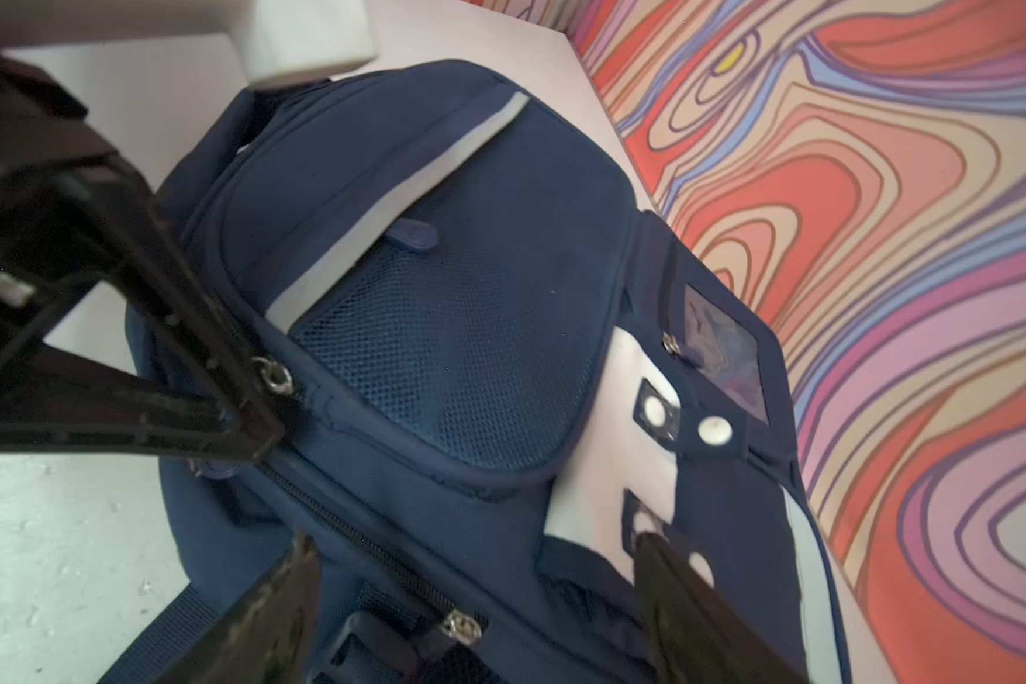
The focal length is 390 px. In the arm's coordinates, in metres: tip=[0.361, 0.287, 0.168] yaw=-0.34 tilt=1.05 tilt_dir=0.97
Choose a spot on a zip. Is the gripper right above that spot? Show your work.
Zip: at (353, 535)
Spot straight below the gripper: (429, 563)
Gap right in the image ≈ -0.026 m
Gap up in the image ≈ 0.007 m
Image right, in the arm's axes = (cos(yaw), sin(yaw)) = (cos(-0.34), sin(-0.34)) = (0.943, -0.333)
Image up, in the arm's axes = (-sin(yaw), cos(yaw)) = (0.333, 0.943)
Move = gap right × image right + gap up × image up = -0.026 × (0.943, -0.333) + 0.007 × (0.333, 0.943) = (-0.022, 0.015) m
Target = tip + move = (0.361, 0.287) + (-0.022, 0.015) = (0.339, 0.302) m
Distance to move = √((-0.022)² + 0.015²) = 0.027 m
Lined up (within 0.02 m)? 0.027 ≥ 0.02, so no
